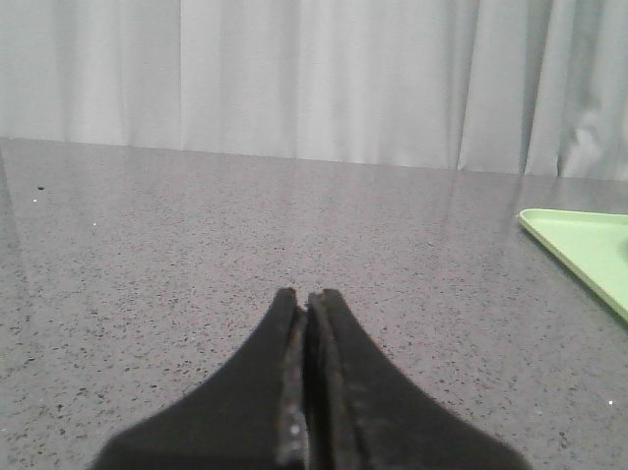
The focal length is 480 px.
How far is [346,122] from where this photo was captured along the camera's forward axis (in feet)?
2.445

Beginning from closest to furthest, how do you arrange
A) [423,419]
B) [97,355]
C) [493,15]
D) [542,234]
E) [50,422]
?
[423,419], [50,422], [97,355], [542,234], [493,15]

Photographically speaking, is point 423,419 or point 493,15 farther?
point 493,15

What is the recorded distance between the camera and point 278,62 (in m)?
0.711

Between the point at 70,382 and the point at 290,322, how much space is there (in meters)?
0.198

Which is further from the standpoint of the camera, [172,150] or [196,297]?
[172,150]

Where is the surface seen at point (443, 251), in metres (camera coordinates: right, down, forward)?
(0.118, 0.015, 0.442)

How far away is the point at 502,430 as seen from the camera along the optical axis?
23.9cm

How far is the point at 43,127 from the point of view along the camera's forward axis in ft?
2.476

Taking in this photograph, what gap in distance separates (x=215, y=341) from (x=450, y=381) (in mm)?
136

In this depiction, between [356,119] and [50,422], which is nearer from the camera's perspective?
[50,422]

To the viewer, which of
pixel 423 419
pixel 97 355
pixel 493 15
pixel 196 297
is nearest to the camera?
pixel 423 419

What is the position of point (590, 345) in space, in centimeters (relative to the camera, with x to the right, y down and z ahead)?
(17.6, 7.0, 31.3)

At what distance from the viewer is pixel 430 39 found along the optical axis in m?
0.700

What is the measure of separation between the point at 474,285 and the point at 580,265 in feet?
0.378

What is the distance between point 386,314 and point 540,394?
103 mm

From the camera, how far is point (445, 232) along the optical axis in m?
0.490

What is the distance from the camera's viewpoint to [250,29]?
2.274 ft

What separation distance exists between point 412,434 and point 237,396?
0.025m

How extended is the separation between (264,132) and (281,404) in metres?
0.710

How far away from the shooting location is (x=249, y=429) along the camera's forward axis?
2.49 inches

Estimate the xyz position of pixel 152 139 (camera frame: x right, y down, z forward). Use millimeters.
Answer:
(-255, -151, 756)

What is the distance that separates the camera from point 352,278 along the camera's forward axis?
37.9 cm
